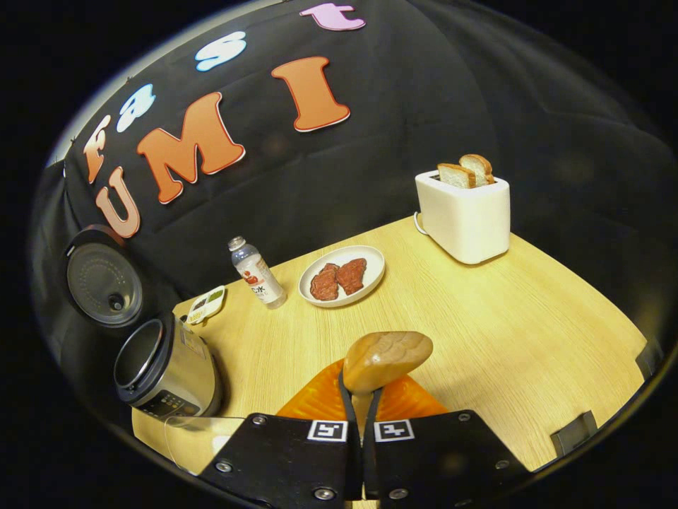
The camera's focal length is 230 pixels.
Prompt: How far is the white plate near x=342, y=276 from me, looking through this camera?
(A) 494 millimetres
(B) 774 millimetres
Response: A

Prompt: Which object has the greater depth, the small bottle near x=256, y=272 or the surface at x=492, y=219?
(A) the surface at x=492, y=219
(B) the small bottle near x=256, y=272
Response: B

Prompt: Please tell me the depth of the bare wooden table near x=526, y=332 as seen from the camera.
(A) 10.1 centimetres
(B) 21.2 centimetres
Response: B

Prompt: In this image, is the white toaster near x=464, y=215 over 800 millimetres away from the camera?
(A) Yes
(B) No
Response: B

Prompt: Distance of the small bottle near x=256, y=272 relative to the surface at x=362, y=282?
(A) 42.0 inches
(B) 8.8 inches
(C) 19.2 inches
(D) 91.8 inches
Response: B

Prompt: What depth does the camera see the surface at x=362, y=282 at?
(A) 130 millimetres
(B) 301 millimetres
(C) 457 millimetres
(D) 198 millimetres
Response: C

